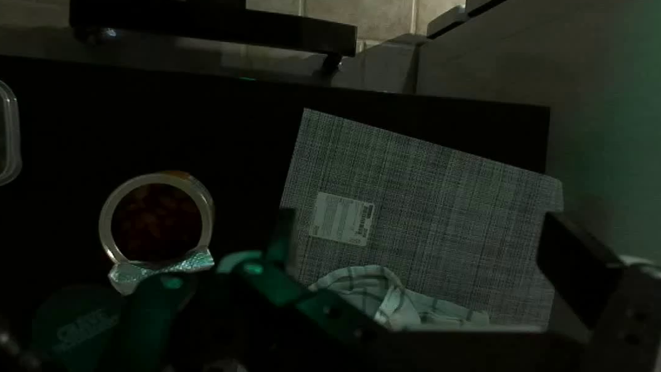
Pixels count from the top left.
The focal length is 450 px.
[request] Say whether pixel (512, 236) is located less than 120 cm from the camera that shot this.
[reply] yep
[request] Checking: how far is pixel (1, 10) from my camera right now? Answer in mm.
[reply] 1007 mm
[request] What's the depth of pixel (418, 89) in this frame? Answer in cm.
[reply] 113.3 cm
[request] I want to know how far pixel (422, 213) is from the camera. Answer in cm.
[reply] 46.1 cm
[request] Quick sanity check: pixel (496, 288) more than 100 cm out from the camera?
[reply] nope
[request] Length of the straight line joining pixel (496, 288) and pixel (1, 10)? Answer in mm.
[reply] 1165 mm
